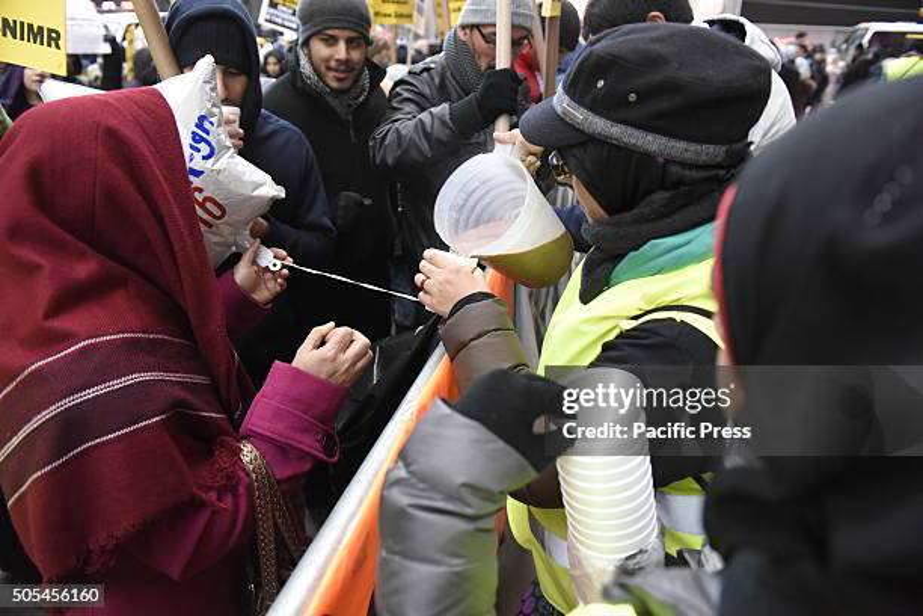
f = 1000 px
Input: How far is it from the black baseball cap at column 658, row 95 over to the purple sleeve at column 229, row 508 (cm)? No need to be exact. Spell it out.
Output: sixty-one centimetres
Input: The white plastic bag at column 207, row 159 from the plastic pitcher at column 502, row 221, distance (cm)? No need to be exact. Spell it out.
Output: forty centimetres
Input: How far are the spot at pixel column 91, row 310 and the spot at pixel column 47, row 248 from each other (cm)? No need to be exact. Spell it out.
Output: seven centimetres
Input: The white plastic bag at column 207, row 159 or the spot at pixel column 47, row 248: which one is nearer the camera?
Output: the spot at pixel column 47, row 248
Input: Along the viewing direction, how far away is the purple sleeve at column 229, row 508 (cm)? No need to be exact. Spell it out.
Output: one hundred five centimetres
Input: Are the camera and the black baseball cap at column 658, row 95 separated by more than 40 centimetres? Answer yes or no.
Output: yes
